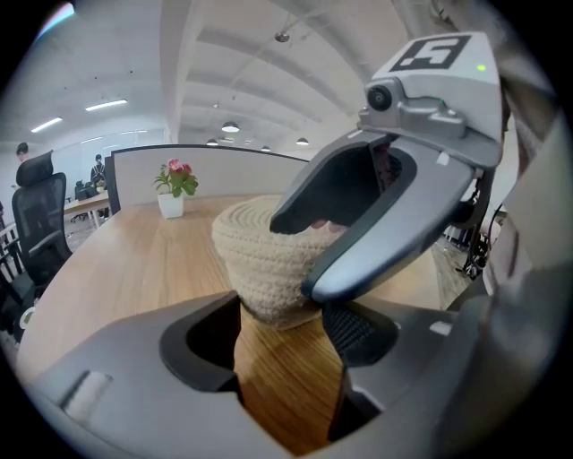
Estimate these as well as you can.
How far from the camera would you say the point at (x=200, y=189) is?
57.3 cm.
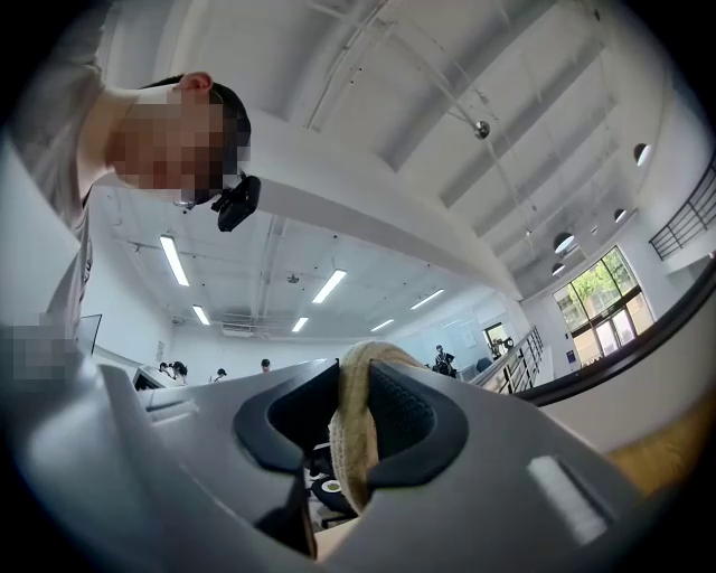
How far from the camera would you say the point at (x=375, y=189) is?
138.1 cm.
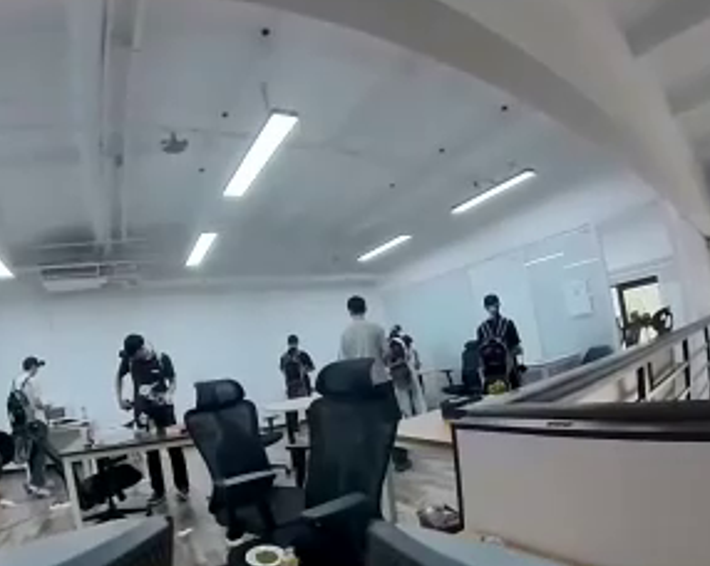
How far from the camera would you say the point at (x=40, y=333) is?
413.5 cm.
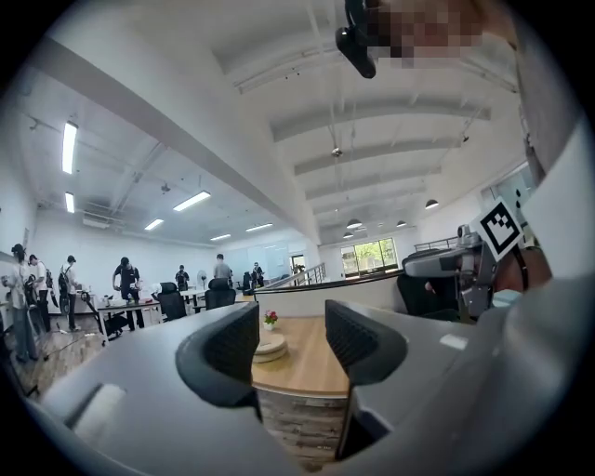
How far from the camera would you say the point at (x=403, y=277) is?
97.2 cm.
